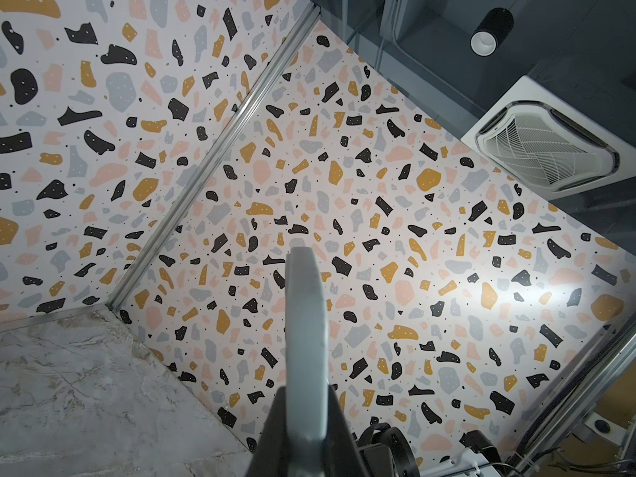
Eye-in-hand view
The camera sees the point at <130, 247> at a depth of 0.68 m.
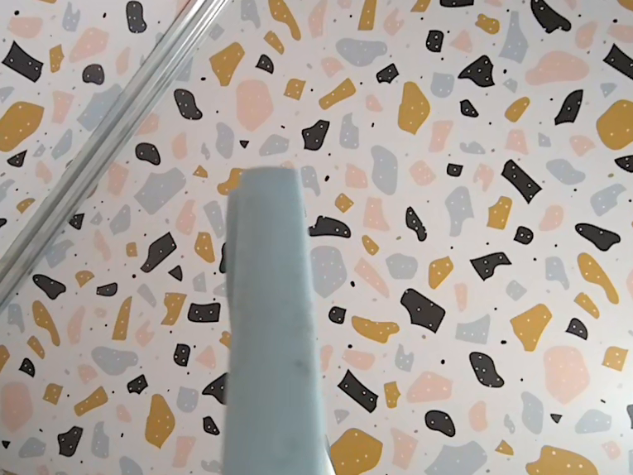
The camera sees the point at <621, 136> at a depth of 0.73 m.
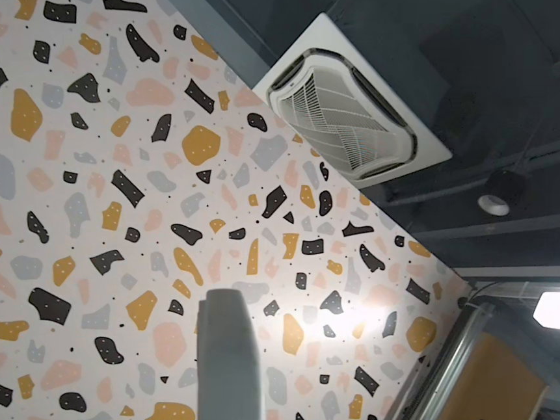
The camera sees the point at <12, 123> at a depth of 0.57 m.
